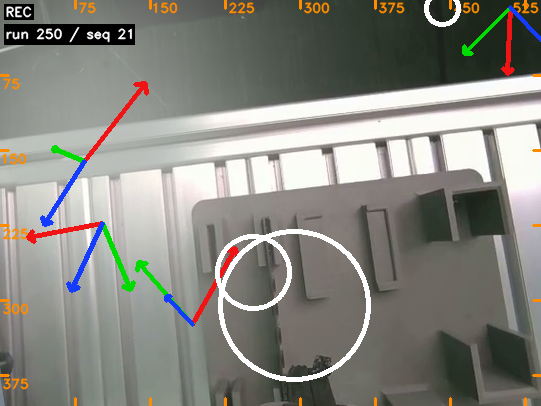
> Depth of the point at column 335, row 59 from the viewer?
Approximately 107.8 cm.
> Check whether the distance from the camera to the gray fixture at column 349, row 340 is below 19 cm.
Nope.
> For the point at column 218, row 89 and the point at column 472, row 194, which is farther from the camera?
The point at column 218, row 89.
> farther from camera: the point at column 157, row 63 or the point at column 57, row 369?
The point at column 157, row 63.
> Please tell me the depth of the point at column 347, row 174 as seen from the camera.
Approximately 27.3 cm.
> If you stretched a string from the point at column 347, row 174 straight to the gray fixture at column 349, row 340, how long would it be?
Approximately 11.6 cm.
